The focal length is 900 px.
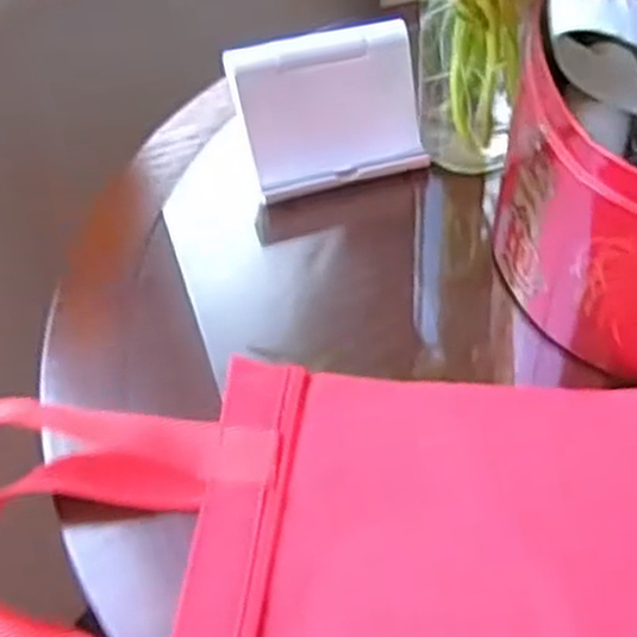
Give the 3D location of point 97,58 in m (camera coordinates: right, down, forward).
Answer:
(-0.134, -0.158, 0.616)

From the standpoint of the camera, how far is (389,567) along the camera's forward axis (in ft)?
1.178

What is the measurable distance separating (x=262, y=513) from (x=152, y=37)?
0.376 metres

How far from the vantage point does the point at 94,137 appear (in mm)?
633

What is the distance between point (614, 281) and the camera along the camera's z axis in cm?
38.1

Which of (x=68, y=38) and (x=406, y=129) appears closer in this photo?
(x=406, y=129)

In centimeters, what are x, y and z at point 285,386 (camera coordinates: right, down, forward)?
(-1.5, 3.2, 41.9)

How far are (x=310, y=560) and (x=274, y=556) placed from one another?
1.5cm

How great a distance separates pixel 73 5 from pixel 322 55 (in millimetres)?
181

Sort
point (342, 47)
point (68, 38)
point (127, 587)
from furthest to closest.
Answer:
point (68, 38), point (342, 47), point (127, 587)

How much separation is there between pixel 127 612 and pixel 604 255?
0.247 meters

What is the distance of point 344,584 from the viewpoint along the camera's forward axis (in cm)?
35.6

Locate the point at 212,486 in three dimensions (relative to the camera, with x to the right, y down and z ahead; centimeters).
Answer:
(-4.4, 7.2, 38.3)

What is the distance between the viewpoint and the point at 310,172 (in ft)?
1.674

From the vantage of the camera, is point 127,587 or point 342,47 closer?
point 127,587

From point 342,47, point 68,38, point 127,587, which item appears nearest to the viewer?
point 127,587

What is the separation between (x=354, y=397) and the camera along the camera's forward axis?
0.412m

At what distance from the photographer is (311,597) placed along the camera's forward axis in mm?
353

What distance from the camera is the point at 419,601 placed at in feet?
1.142

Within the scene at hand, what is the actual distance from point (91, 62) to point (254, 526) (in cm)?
35.9

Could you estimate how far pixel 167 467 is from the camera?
391mm

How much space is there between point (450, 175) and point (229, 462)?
23.1 centimetres

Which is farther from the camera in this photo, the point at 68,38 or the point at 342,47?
the point at 68,38
